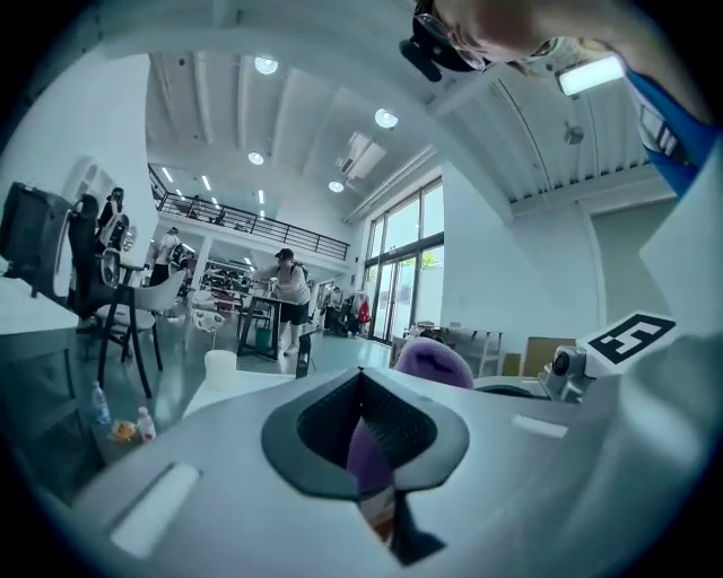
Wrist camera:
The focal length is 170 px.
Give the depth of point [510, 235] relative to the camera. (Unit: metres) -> 2.025 metres
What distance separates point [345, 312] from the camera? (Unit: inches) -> 196.0 inches
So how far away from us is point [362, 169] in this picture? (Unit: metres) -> 4.466 metres
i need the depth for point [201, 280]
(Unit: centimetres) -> 393.1 centimetres
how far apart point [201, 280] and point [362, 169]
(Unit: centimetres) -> 575.3 centimetres
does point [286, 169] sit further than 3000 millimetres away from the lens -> yes
